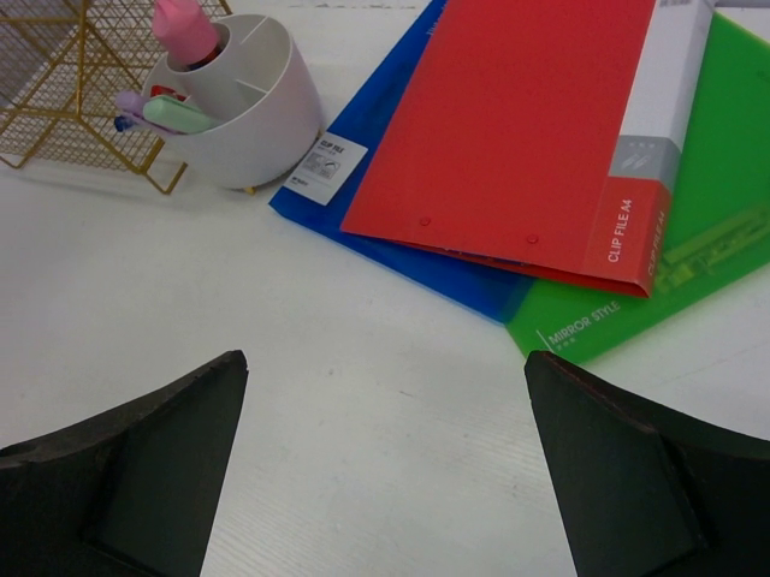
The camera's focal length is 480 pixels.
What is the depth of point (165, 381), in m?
0.400
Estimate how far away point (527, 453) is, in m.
0.306
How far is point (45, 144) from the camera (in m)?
0.600
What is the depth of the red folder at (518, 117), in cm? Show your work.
Physical span ≈ 24.3 cm
Opposite edges: (405, 93), (678, 153)
Span in the image = sqrt((678 - 405)^2 + (153 - 93)^2) = 280 px
Depth = focal length * physical span / span in the image = 480 * 24.3 / 280 = 41.7 cm
